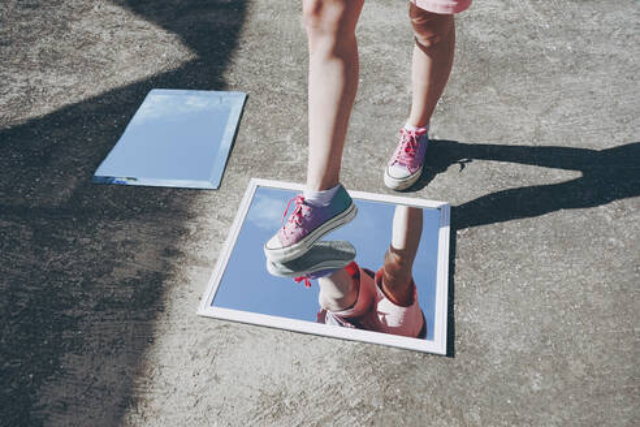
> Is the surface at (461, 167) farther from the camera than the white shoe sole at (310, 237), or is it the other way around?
The surface at (461, 167).
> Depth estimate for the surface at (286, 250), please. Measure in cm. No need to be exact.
158 cm.
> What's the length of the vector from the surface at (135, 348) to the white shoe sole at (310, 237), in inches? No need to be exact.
18 in.
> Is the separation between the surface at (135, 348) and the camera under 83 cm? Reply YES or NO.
NO.
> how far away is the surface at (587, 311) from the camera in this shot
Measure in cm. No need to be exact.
159 cm.
